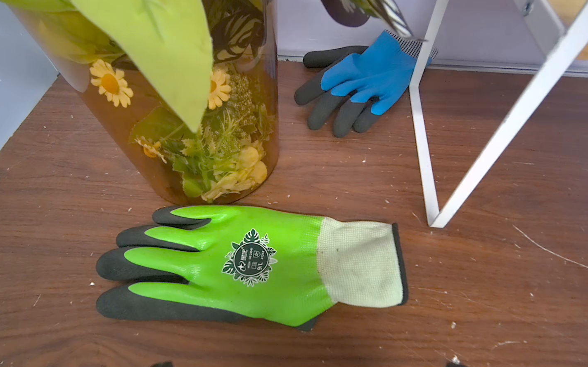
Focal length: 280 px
camera range gap the spot at pixel column 317, row 57 over the spot at pixel column 579, row 239 (m)	0.136
camera range to the spot at pixel column 523, row 292 (m)	0.220
the spot at pixel column 497, row 319 depth estimate (m)	0.208
camera depth of the spot at pixel column 137, row 49 (m)	0.072
camera depth of the spot at pixel column 342, row 203 (m)	0.269
camera range to the spot at pixel column 233, row 239 (m)	0.230
line length the spot at pixel column 579, row 239 to the spot at pixel column 137, row 49 (m)	0.359
